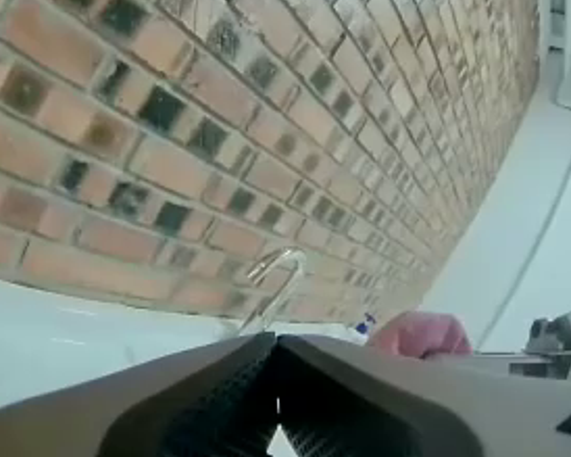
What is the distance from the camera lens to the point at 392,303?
1.345 meters

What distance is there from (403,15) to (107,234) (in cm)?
64.4

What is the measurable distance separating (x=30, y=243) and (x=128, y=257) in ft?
0.439

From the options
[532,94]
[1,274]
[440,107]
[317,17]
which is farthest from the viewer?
[532,94]

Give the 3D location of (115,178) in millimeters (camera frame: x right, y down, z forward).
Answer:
(-210, -57, 356)

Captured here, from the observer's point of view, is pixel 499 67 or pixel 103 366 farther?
pixel 499 67

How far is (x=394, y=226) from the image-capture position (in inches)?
37.01

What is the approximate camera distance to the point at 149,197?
397 mm

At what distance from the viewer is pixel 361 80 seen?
0.526 meters

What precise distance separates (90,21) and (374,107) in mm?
516

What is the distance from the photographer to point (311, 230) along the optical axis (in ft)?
2.185

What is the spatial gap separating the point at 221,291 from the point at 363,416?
0.543 metres

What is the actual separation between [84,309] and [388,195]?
0.719 metres

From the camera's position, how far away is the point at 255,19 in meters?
0.348

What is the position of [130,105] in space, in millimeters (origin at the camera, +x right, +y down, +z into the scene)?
(-180, -137, 319)

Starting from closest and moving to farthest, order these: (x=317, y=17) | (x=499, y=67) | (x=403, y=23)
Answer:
1. (x=317, y=17)
2. (x=403, y=23)
3. (x=499, y=67)

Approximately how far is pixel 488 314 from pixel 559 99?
4.344ft

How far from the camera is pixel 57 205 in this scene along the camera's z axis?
326 millimetres

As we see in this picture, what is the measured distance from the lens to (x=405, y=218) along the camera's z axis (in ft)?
3.152

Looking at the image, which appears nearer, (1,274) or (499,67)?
(1,274)

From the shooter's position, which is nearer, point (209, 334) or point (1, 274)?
point (1, 274)

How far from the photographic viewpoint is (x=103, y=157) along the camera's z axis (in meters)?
0.332

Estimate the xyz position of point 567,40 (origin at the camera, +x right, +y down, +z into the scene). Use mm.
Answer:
(1516, -924, 1131)
